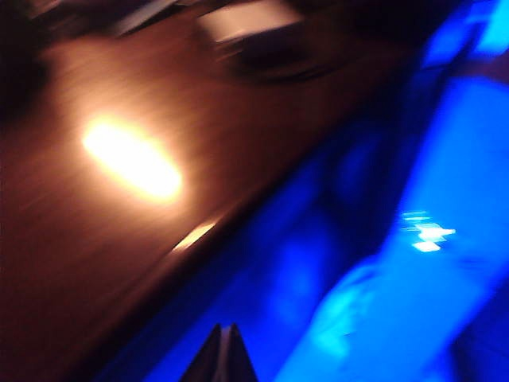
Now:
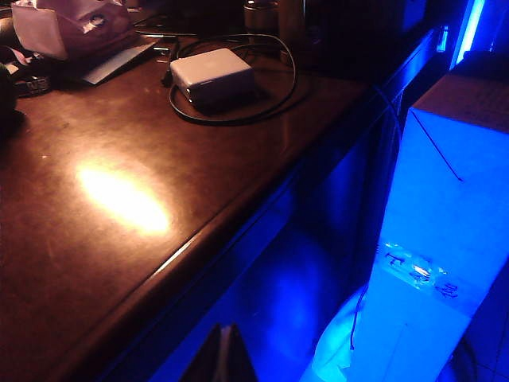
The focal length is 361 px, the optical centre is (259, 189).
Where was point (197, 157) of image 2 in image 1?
[235, 116]
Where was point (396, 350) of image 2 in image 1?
[406, 319]
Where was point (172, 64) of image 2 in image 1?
[204, 17]
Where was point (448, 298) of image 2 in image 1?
[470, 271]
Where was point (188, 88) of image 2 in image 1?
[224, 43]
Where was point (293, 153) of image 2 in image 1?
[334, 116]
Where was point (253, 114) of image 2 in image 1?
[289, 74]
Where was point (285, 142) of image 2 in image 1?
[325, 104]
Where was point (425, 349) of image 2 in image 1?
[436, 319]
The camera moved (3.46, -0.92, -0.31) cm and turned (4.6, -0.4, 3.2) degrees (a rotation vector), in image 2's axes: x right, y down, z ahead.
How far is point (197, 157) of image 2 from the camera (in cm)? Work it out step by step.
In image 1: (235, 116)
Lens distortion: small
With the camera's turn undone = (235, 116) rotated by (-4.6, 0.4, -3.2) degrees = (235, 147)
Disparity in x = 235 - 197 = 38 px
Pixels from centre = 235 - 259 = -24 px
Depth = (focal length * move right - pixels from centre * move ahead) / disparity = (361 * 3.46 - (-24) * (-0.31)) / 38 = (1249.06 - 7.44) / 38 = 1241.62 / 38 = 32.7 cm
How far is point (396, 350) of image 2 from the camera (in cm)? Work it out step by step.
In image 1: (406, 319)
Lens distortion: small
With the camera's turn undone = (406, 319) rotated by (-4.6, 0.4, -3.2) degrees = (422, 344)
Disparity in x = 422 - 396 = 26 px
Pixels from centre = 422 - 259 = 163 px
Depth = (focal length * move right - pixels from centre * move ahead) / disparity = (361 * 3.46 - 163 * (-0.31)) / 26 = (1249.06 - (-50.53)) / 26 = 1299.59 / 26 = 50.0 cm
